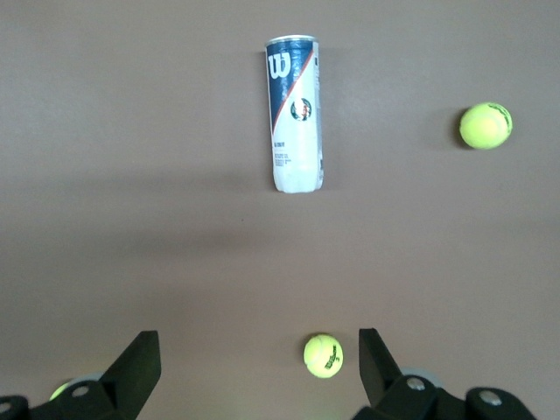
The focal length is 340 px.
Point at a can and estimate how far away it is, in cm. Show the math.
Location: (292, 54)
Edges: (291, 36), (299, 191)
Span in the image = √((299 − 291)² + (191 − 36)²) = 155 px
Real span ≈ 20.6 cm
Depth = focal length × real span / span in the image = 340 × 20.6 / 155 = 45.2 cm
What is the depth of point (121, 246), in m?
0.57
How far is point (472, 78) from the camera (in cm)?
51.4
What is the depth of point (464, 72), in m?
0.51
